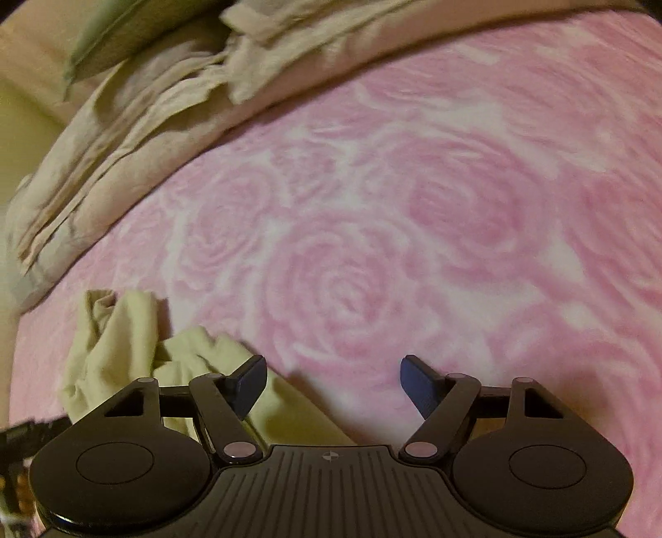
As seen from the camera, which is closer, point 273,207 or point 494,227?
point 494,227

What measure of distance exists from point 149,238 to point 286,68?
25.5 centimetres

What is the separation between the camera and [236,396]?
0.10 metres

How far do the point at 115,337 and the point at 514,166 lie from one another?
34.8cm

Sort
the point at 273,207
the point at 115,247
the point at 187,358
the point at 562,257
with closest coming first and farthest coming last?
the point at 562,257 < the point at 187,358 < the point at 273,207 < the point at 115,247

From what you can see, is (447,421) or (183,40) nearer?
(447,421)

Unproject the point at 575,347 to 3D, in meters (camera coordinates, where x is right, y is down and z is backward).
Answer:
(0.119, 0.029, -0.113)

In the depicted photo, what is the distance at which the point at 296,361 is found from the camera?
179 millimetres

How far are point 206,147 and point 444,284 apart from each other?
32.5cm

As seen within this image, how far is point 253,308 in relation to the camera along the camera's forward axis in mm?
212

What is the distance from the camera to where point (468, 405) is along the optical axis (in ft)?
0.24

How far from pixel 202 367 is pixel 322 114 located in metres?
0.25

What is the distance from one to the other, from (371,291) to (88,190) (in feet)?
1.58

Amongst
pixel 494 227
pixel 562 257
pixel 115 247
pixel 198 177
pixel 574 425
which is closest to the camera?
pixel 574 425

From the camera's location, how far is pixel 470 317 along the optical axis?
145 millimetres

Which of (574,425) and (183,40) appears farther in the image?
(183,40)

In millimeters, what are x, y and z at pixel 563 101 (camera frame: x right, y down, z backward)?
(187, -149, -159)

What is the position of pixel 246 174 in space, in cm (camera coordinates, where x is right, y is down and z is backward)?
(-8.1, -11.1, -28.3)

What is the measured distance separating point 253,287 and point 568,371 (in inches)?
8.08

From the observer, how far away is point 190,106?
0.919ft

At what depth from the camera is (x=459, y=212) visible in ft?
0.56

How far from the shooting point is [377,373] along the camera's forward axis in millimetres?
155

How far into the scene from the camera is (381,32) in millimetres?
229
